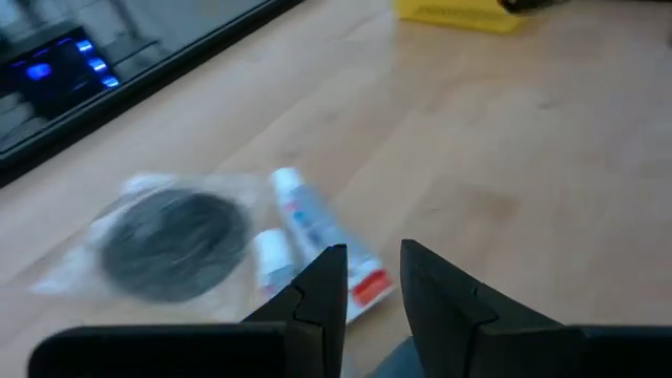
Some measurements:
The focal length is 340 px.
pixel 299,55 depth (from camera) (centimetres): 35.2
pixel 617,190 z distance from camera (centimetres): 18.2
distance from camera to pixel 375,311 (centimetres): 16.0
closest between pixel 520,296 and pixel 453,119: pixel 520,296
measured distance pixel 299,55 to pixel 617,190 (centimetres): 29.3
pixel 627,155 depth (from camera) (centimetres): 19.6
